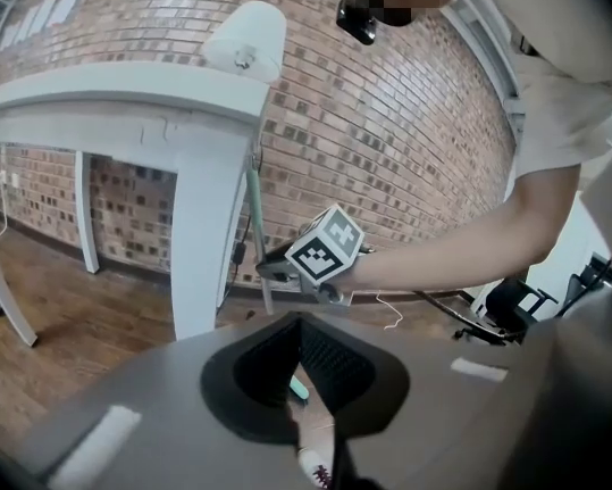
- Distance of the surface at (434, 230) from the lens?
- approx. 116.7 cm
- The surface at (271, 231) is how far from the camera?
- approx. 78.0 cm
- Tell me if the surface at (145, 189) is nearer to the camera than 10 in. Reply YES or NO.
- NO
